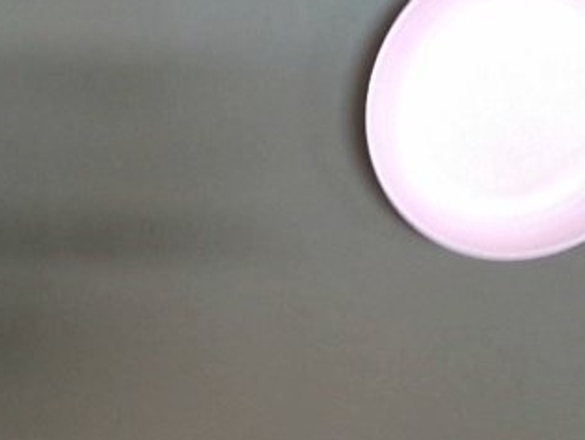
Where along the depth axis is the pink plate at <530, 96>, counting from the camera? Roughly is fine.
~480 mm
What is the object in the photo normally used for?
Serving or holding food.
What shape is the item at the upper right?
Round.
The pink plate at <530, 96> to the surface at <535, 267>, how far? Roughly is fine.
~121 mm
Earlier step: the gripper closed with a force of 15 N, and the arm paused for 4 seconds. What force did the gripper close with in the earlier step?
The gripper closed with a force of 15 N.
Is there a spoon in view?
No, there isn't.
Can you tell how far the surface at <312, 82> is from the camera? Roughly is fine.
~478 mm
